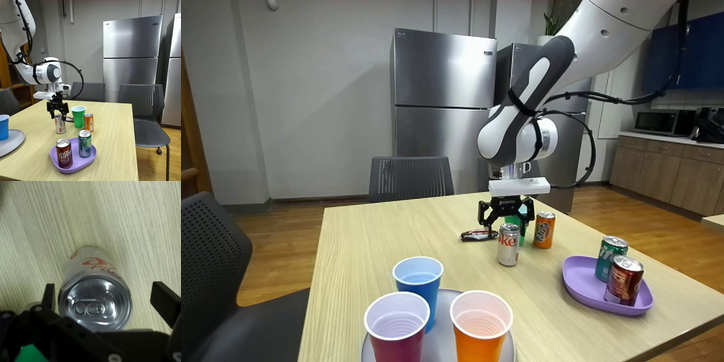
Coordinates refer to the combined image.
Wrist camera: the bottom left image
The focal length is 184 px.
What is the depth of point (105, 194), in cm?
21.1
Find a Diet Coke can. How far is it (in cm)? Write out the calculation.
Position in the image: (93, 291)
Opposite edges: (62, 281), (131, 297)
Apparent span = √((131 − 62)² + (297 − 281)²) = 71 px
Physical span ≈ 5.4 cm
Distance = focal length × physical span ÷ apparent span = 184 × 5.4 ÷ 71 = 14.0 cm
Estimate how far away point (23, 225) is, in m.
0.227
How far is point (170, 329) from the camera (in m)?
0.253
